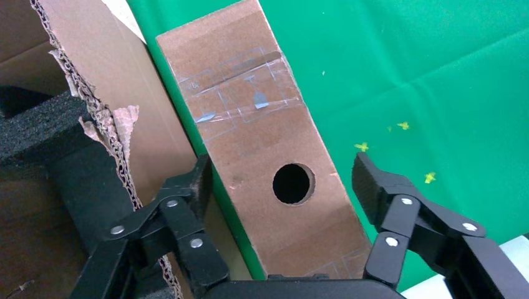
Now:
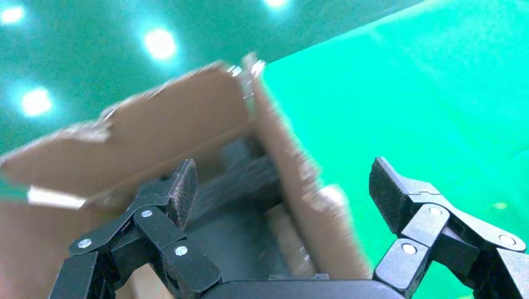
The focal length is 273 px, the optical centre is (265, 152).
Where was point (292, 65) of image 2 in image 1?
out of view
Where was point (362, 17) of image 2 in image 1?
out of view
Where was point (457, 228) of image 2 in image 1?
on the gripper
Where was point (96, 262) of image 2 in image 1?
on the gripper
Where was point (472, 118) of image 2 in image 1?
[401, 13]
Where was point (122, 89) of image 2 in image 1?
out of view
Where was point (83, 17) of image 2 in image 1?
out of view
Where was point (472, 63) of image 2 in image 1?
out of view
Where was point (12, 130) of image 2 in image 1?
out of view
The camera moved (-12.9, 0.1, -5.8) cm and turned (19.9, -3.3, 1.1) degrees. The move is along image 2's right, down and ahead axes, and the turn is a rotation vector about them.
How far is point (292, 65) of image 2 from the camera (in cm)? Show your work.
Match in image 1: out of view, so can't triangulate
Depth by eye: about 40.7 cm
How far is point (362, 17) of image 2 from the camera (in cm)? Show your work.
Match in image 1: out of view, so can't triangulate
Depth by eye: about 43.0 cm
